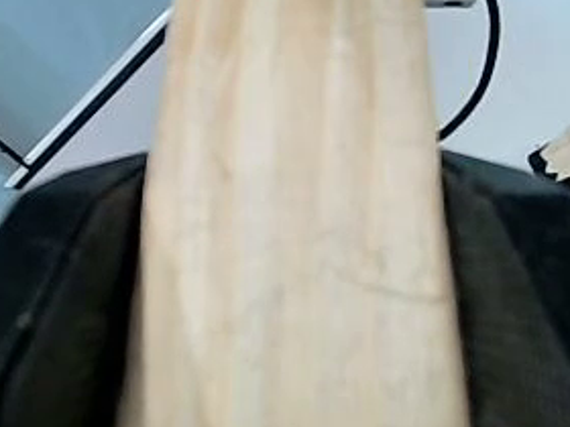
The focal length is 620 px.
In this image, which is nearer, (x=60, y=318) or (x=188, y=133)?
(x=60, y=318)

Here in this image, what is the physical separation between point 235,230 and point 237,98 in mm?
20

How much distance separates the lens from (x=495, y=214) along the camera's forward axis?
0.220 ft

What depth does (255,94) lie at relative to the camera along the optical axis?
0.284 feet

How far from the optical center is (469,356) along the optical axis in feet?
0.243

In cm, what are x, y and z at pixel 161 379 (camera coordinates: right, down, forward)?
(-1.4, 1.9, 7.3)

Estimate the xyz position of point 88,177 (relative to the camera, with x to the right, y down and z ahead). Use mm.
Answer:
(-25, -5, 79)

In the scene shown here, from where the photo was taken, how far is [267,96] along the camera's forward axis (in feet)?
0.283

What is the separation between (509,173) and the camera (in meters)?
0.077

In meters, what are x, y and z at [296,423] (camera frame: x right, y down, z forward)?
(0.001, 0.023, 0.070)

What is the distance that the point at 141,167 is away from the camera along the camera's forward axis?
8.7 cm

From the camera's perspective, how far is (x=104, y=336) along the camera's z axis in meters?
0.071

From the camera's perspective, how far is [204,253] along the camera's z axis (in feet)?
0.255

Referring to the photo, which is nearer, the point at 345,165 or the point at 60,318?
the point at 60,318

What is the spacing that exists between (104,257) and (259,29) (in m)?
0.042

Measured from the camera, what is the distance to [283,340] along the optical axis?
73mm

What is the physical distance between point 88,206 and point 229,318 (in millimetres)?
21

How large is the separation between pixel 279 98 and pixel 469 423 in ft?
0.154

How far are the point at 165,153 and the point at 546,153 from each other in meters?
0.310

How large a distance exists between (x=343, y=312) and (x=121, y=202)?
30mm
